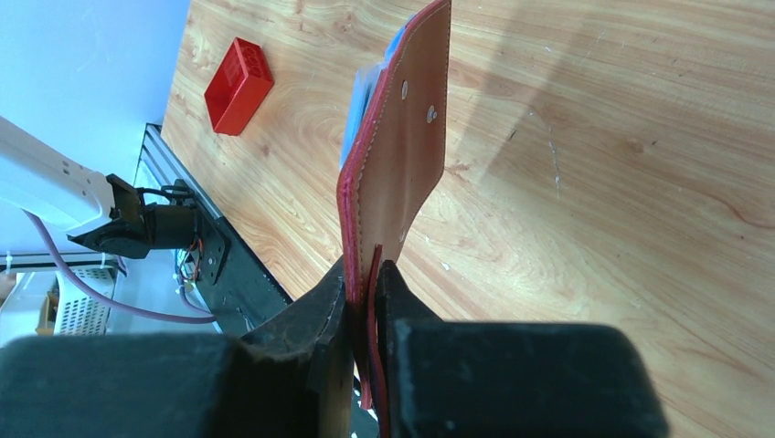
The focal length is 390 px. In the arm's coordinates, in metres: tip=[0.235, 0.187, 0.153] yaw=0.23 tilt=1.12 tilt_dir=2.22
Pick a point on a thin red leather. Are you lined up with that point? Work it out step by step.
Thin red leather: pixel (394, 164)
Where the gripper would land, going straight down: (515, 258)
Gap right in the picture: about 0.013 m, ignoring height (the point only appears left of the landing spot because of the viewpoint)
Gap up in the picture: about 0.036 m
Picture right, in the arm's axes = (cos(yaw), sin(yaw)) = (cos(0.23), sin(0.23)) = (0.974, 0.228)
Picture up, in the arm's axes = (-sin(yaw), cos(yaw)) = (-0.228, 0.974)
Move = gap right * picture right + gap up * picture up = 0.013 * (0.974, 0.228) + 0.036 * (-0.228, 0.974) = (0.004, 0.038) m
Goal = tip + move = (0.235, 0.187) + (0.004, 0.038) = (0.239, 0.225) m
Distance to move = sqrt(0.004^2 + 0.038^2) = 0.038 m
Lined up (within 0.02 m)? 0.038 >= 0.02, so no
